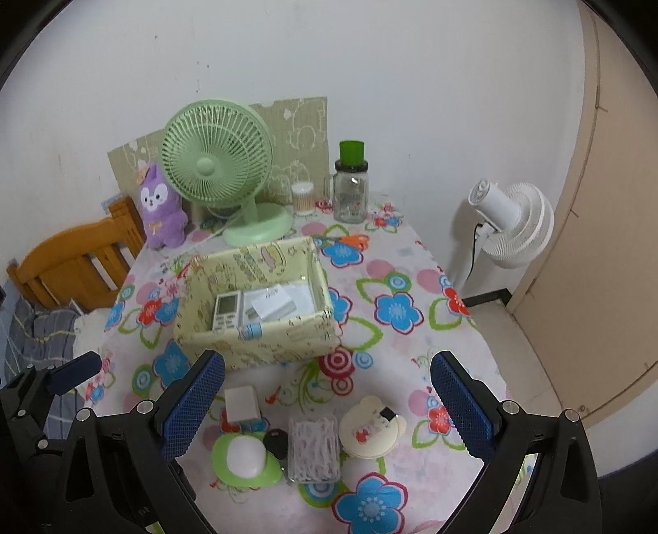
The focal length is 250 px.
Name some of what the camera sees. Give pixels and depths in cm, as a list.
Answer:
- small white box [243, 403]: 27.6 cm
- pale yellow printed storage box [263, 341]: 28.4 cm
- white puck [245, 456]: 22.5 cm
- white remote [226, 311]: 37.6 cm
- cream bear-shaped case [372, 429]: 26.2 cm
- black key fob [276, 442]: 25.0 cm

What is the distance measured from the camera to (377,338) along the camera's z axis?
0.364m

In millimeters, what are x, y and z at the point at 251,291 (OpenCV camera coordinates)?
(-129, 18, 421)

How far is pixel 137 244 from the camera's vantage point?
0.590 metres

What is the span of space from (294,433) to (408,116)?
2.365 ft

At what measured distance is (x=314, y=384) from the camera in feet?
1.044

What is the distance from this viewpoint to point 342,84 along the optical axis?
0.463 metres

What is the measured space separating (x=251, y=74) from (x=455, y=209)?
0.750 metres

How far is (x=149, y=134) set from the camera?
1.426ft

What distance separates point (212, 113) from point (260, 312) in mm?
323

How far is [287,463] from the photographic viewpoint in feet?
0.770

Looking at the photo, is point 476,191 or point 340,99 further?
point 476,191

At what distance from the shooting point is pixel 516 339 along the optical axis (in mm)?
1108

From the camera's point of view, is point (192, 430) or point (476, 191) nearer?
point (192, 430)

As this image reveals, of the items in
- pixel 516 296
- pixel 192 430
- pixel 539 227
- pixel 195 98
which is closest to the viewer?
pixel 192 430

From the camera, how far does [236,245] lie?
53.9 centimetres

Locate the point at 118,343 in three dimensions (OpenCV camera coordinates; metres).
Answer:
(-0.406, 0.120, 0.356)

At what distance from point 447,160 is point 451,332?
21.86 inches
